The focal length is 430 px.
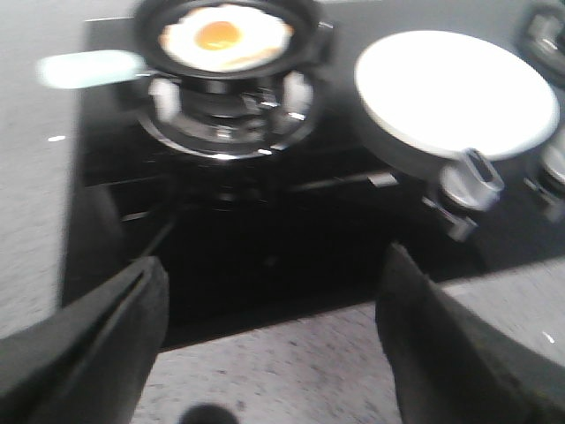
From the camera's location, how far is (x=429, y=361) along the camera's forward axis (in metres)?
0.089

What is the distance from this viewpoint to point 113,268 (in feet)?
1.014

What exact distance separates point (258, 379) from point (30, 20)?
1.628 feet

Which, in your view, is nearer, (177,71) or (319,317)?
(319,317)

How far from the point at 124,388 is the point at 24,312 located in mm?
248

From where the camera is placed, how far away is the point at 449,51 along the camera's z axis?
47.7 centimetres

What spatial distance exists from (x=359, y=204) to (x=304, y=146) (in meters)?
0.079

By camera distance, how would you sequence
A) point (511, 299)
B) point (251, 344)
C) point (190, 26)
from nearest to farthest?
point (251, 344) < point (511, 299) < point (190, 26)

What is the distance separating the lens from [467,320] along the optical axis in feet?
0.267

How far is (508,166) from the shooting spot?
383 millimetres

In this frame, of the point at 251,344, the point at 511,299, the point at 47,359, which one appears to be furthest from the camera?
the point at 511,299

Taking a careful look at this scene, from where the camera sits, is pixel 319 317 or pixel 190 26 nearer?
pixel 319 317

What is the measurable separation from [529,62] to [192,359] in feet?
1.528

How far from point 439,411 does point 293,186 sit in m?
0.282

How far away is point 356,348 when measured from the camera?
0.282 metres

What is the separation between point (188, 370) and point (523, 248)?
0.256 meters

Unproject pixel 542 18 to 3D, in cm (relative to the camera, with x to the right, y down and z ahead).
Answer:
(31.6, -21.2, 53.1)

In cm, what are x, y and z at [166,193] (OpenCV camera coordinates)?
(-9.5, 0.1, 35.3)

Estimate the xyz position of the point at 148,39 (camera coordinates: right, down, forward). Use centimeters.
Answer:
(-11.2, -12.8, 36.3)

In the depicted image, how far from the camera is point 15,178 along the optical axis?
0.363 meters

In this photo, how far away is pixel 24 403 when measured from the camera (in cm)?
5.9

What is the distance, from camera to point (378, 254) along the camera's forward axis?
322 millimetres

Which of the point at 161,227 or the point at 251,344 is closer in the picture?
the point at 251,344
